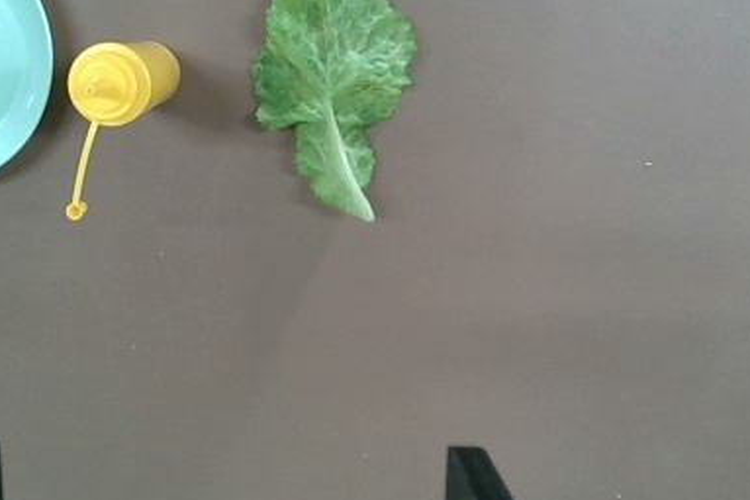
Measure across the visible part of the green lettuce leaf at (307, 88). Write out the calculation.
Real span ≈ 10.8 cm
Edge pixels: (252, 73), (392, 111)
Apparent span = √((392 − 252)² + (111 − 73)²) = 145 px
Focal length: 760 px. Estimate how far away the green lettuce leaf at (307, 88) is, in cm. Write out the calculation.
Depth = focal length × real span ÷ apparent span = 760 × 10.8 ÷ 145 = 56.6 cm
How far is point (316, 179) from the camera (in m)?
0.56
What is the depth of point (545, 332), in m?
0.60
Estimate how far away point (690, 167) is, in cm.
57.2
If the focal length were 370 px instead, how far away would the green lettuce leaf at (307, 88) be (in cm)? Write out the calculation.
Depth = focal length × real span ÷ apparent span = 370 × 10.8 ÷ 145 = 27.6 cm
